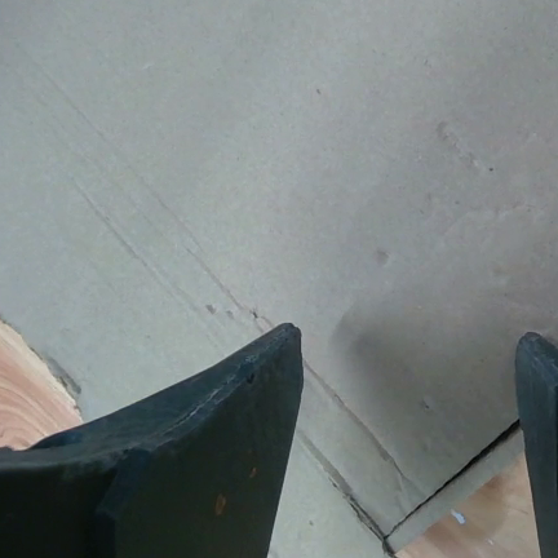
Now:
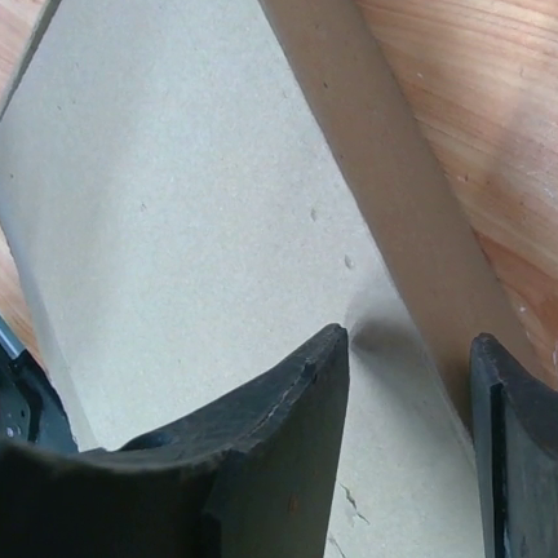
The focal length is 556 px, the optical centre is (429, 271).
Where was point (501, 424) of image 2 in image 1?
on the gripper
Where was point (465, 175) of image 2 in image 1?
out of view
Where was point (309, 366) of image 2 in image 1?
on the gripper
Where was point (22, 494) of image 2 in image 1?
on the gripper
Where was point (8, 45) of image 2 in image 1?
out of view
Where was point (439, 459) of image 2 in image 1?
moved
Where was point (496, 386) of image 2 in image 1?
on the gripper
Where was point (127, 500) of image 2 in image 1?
on the gripper
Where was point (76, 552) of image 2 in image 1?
on the gripper
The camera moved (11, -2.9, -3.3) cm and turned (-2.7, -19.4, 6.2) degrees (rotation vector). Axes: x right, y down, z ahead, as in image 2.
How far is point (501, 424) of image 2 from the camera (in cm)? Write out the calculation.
Match in image 1: it moves with the camera, so can't triangulate
Estimated depth ≈ 8.3 cm
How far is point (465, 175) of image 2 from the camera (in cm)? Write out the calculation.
Match in image 1: out of view, so can't triangulate
Estimated depth ≈ 19.5 cm
